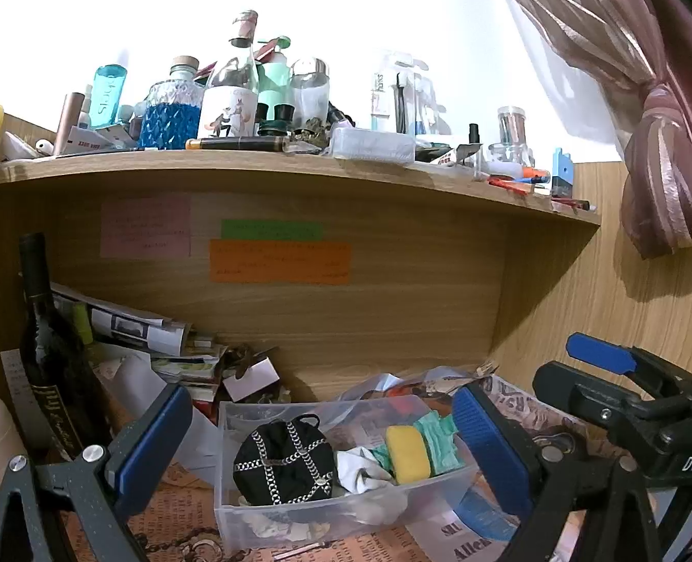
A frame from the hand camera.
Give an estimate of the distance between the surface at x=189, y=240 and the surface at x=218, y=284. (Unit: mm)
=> About 77 millimetres, straight-line.
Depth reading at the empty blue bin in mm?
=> This photo doesn't show any empty blue bin.
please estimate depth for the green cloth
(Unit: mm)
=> Approximately 300 millimetres.
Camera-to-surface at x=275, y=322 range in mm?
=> It's about 462 millimetres away.
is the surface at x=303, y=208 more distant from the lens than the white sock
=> Yep
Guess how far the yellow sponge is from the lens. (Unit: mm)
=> Roughly 272 millimetres.
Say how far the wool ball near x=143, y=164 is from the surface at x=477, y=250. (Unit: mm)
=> I'd need a view that shows the wool ball, and this one doesn't.
